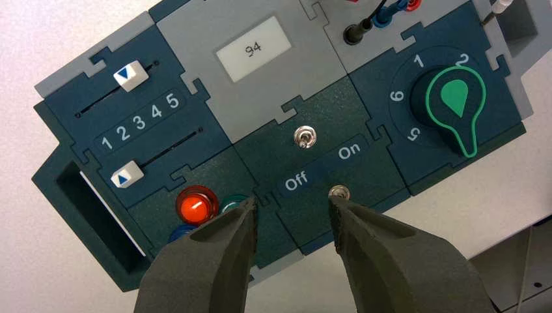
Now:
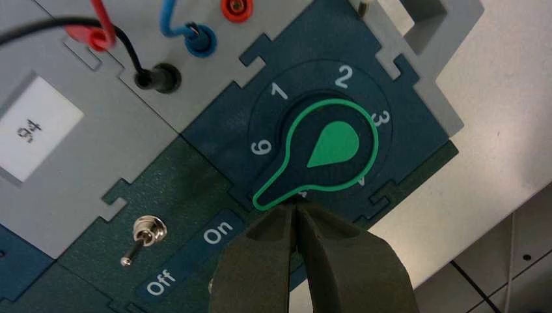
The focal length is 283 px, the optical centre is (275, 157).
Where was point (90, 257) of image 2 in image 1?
[256, 148]
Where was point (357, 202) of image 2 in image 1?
[448, 152]
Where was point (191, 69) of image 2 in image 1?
[370, 33]
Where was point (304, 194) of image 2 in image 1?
[415, 136]
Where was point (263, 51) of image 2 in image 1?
[416, 32]
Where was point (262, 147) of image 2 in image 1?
[397, 95]
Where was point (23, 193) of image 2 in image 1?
[232, 90]
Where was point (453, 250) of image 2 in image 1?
[484, 242]
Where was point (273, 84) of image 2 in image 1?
[417, 55]
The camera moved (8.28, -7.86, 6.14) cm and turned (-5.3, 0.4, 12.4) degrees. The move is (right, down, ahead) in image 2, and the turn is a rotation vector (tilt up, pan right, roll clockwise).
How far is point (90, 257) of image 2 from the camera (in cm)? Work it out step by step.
In image 1: (256, 148)
Lens distortion: small
Corrected for the turn = (256, 148) rotated by (5.3, -0.4, -12.4) degrees = (250, 126)
Disparity in x = 250 - 90 = 160 px
Pixels from centre = 250 - 275 = -25 px
Depth = (focal length × move right - pixels from centre × move ahead) / disparity = (283 × 8.28 - (-25) × 6.14) / 160 = (2343.24 - (-153.5)) / 160 = 2496.74 / 160 = 15.6 cm
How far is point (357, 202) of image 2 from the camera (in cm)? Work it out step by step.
In image 1: (448, 152)
Lens distortion: small
Corrected for the turn = (448, 152) rotated by (5.3, -0.4, -12.4) degrees = (439, 89)
Disparity in y = 89 - 202 = -113 px
Pixels from centre = 89 - 157 = -68 px
Depth = (focal length × move down - pixels from centre × move ahead) / disparity = (283 × (-7.86) - (-68) × 6.14) / (-113) = (-2224.38 - (-417.52)) / (-113) = -1806.86 / (-113) = 16.0 cm
